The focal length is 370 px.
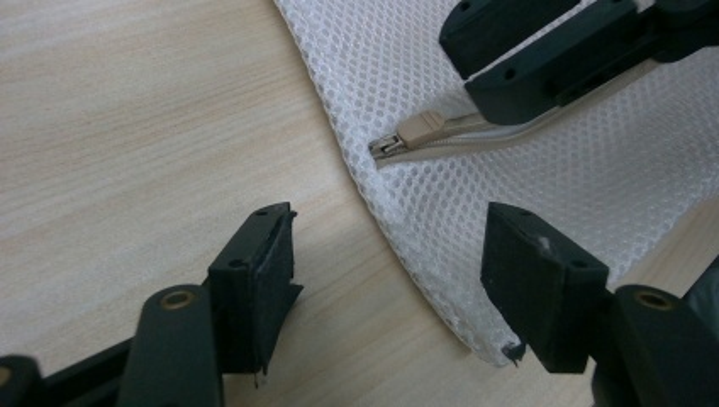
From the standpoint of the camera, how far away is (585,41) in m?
0.09

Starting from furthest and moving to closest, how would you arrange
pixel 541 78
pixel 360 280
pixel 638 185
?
pixel 638 185, pixel 360 280, pixel 541 78

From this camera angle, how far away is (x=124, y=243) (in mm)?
103

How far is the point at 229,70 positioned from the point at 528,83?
0.10 m

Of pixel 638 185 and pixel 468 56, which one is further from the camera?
pixel 638 185

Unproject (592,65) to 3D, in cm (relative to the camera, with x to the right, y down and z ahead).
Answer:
(5.9, -3.5, 9.2)

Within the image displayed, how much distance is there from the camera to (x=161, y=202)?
0.11 m

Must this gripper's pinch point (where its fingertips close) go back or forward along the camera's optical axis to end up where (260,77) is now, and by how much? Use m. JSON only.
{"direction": "forward", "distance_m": 0.020}

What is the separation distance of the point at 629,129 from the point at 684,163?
2.6 centimetres

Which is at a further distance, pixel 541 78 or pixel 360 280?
pixel 360 280

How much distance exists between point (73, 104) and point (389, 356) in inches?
4.88

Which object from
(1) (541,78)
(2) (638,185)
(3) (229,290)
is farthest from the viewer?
(2) (638,185)

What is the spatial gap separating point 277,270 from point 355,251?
0.141 feet

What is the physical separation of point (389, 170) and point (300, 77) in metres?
0.05

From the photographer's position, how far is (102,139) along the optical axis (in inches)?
4.38

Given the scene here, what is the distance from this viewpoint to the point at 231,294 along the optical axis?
2.58 inches

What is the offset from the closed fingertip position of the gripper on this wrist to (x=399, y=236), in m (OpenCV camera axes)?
(0.003, 0.003, 0.007)

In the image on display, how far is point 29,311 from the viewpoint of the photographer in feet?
0.30

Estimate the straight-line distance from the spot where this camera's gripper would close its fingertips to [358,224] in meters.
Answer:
0.01

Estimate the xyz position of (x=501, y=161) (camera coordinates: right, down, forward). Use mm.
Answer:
(56, -17, 145)

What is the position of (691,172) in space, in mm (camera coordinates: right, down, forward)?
(142, -14, 156)

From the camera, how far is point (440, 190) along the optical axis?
13.1 cm

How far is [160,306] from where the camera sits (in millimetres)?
61

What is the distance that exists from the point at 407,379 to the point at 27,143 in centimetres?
13.1

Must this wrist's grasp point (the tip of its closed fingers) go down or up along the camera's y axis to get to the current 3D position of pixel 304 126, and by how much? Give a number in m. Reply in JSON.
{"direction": "up", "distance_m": 0.035}

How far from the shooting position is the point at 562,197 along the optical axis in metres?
0.15

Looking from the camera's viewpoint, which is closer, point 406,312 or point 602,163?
point 406,312
